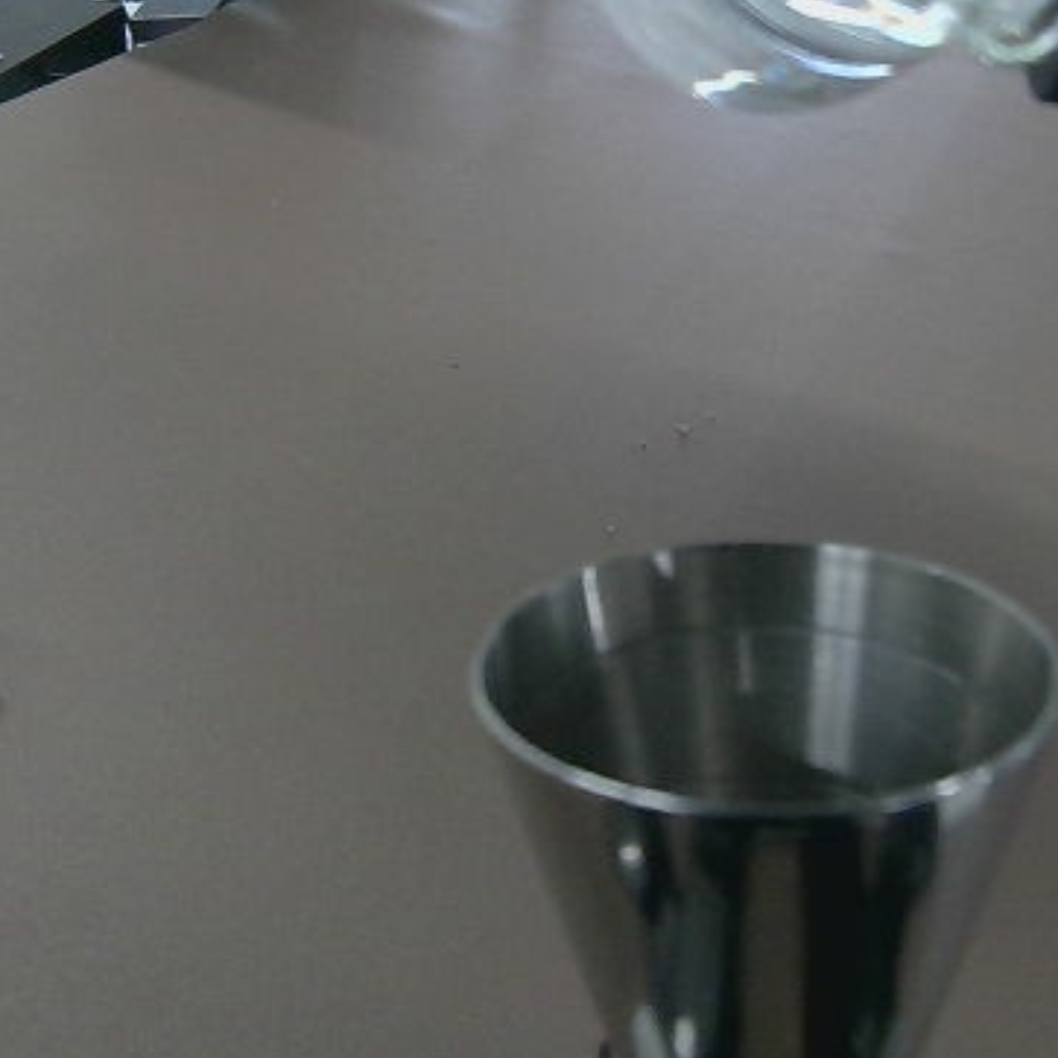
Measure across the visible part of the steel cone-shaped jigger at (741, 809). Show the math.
Physical size ≈ 4.4 cm
Edges: (518, 809), (1015, 809)
Size in pixels = 1015 − 518 = 497 px
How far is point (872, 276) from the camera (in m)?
0.714
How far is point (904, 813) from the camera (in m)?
0.110
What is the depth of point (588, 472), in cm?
54.4
